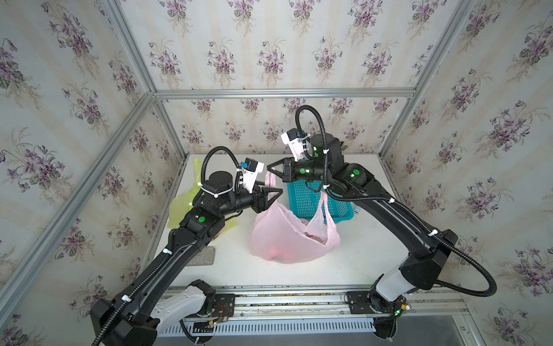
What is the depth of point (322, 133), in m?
0.46
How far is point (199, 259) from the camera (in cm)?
81.3
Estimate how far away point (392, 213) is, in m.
0.45
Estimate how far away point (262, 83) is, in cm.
95.5
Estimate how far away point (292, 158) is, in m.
0.58
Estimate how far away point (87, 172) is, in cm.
63.1
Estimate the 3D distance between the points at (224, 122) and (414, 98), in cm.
92.4
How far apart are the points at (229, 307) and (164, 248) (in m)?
0.42
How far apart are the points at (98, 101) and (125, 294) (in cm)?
61.0
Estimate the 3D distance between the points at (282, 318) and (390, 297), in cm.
35.7
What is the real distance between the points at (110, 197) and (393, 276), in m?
0.92
